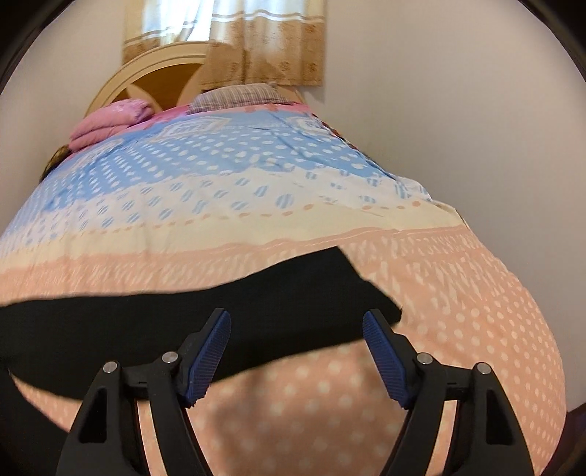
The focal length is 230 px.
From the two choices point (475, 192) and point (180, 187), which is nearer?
point (180, 187)

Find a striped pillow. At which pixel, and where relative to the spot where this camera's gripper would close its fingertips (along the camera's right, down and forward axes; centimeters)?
[234, 95], offset (-36.4, -98.3, 95.3)

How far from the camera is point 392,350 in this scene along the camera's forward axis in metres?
0.079

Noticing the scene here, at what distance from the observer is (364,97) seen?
1.477 m

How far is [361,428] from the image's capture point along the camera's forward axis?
12.0 cm

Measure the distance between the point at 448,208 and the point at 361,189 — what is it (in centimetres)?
17.8

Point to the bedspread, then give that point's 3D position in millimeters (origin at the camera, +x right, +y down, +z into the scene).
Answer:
[457, 329], at (154, 73, 165)

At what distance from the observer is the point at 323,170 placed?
17.25 inches

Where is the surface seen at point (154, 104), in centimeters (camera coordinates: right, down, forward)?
(-101.8, -108.2, 113.4)

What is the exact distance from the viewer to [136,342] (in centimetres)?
16.7

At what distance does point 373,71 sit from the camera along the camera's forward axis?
1283 mm

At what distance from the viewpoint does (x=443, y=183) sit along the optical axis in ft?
3.438

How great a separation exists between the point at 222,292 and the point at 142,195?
34.3cm

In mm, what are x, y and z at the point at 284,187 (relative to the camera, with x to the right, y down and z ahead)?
(-19, -118, 393)

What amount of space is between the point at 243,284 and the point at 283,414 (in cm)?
13.7

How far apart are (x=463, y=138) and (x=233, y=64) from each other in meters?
1.461

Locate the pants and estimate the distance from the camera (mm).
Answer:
(293, 305), 200 mm

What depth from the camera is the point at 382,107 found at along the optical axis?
1371 mm

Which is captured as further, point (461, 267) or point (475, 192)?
point (475, 192)

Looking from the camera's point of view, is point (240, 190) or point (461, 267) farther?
point (240, 190)
